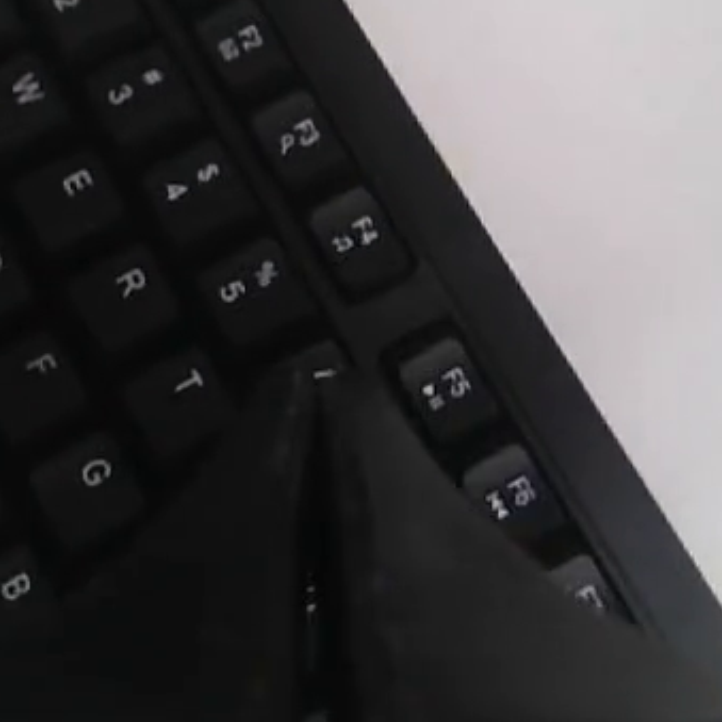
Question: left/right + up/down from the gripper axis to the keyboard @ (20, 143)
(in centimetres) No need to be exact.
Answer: Left by 5 cm; up by 2 cm.

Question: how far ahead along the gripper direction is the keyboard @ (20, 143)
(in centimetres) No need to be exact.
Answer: About 7 cm.

